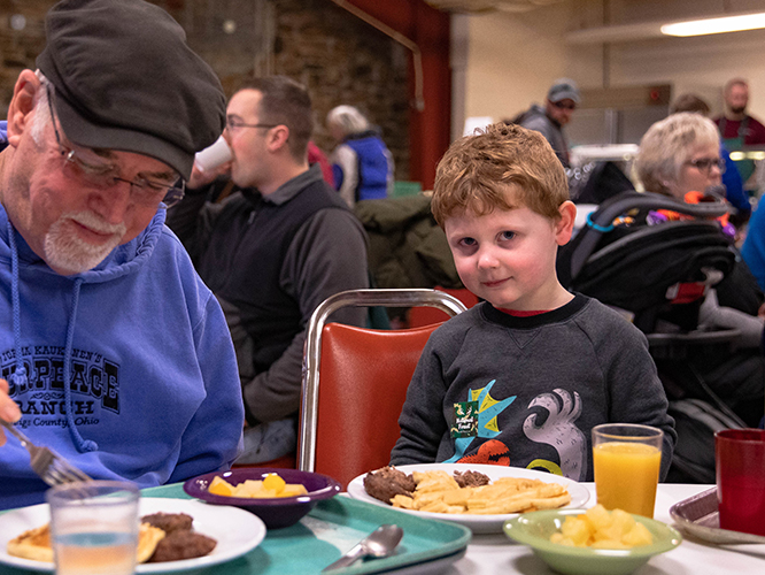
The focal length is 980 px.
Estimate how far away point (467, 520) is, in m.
1.119
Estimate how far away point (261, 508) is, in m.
0.989
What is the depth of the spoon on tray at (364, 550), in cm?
87.4
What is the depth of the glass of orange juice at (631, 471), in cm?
104.9
